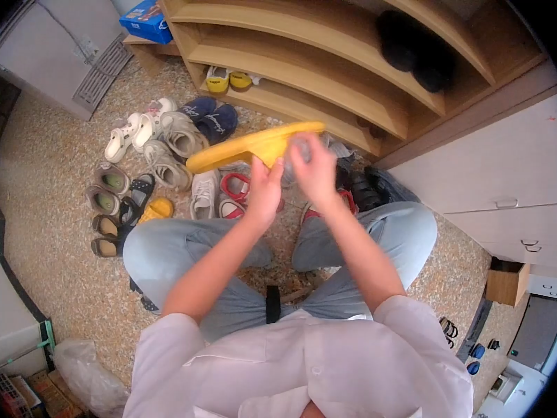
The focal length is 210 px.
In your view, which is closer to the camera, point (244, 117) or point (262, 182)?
point (262, 182)

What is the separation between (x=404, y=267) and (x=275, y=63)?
0.65m

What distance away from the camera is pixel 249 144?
323 mm

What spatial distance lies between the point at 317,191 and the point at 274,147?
0.10 meters

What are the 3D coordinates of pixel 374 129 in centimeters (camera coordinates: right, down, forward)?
(36.8, -30.3, 71.9)

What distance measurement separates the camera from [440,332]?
0.716ft

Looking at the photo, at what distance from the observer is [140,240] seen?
0.31 meters

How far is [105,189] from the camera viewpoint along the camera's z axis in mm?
655

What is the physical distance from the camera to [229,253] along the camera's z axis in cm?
31.7

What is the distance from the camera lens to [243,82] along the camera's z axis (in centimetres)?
66.1

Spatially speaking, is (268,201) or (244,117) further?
(244,117)

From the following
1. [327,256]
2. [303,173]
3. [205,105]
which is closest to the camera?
[303,173]

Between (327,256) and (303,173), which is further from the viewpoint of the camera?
(327,256)

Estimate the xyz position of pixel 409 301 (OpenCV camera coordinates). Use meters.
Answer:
(0.214, 0.146, 0.274)

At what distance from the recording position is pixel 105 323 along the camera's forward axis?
64.3 cm

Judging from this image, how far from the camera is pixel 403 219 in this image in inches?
15.05

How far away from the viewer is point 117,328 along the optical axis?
2.129 feet

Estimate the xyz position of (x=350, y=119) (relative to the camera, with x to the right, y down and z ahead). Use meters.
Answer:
(0.271, -0.333, 0.720)

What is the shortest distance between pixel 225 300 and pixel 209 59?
69.0cm

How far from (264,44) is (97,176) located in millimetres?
815

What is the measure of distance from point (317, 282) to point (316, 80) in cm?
61.9

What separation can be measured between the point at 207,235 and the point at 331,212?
0.841 feet

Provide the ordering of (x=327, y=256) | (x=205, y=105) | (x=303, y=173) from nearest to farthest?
(x=303, y=173) < (x=327, y=256) < (x=205, y=105)
